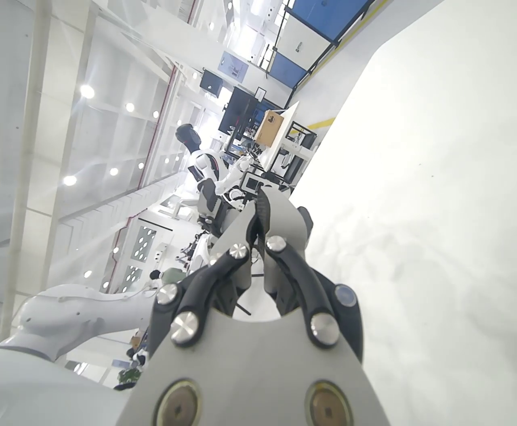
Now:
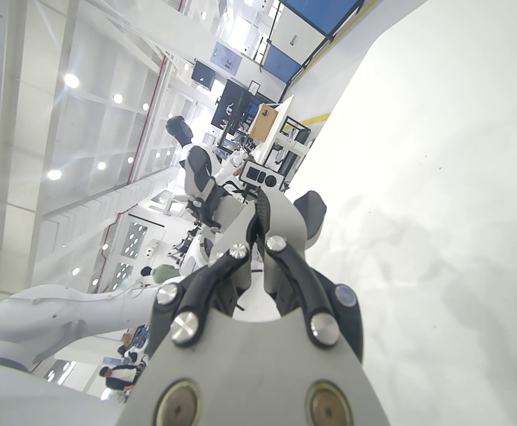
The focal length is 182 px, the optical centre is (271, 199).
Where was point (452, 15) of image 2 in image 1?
[447, 31]
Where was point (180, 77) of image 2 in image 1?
[189, 85]
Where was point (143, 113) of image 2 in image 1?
[153, 121]
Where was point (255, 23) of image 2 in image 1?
[261, 31]
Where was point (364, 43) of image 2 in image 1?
[369, 48]
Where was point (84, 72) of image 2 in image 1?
[99, 83]
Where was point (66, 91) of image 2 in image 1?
[82, 101]
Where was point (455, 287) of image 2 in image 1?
[446, 287]
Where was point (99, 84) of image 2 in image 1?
[112, 94]
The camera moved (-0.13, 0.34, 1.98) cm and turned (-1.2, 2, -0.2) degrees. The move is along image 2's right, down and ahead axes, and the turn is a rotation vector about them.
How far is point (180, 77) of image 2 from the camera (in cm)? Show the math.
Same point in image 1: (189, 85)
Lens distortion: small
Without the rotation = (189, 85) rotated by (1.2, -2, 0.2) degrees = (180, 77)
Shift in x = 180 - 180 = 0 px, too small to triangulate
Depth by eye ~ 460.5 cm
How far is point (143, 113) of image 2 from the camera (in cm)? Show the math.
Same point in image 1: (153, 121)
Lens distortion: small
Without the rotation = (153, 121) rotated by (1.2, -2, 0.2) degrees = (143, 114)
Shift in y = 114 - 113 = 1 px, too small to triangulate
Depth by eye ~ 442.3 cm
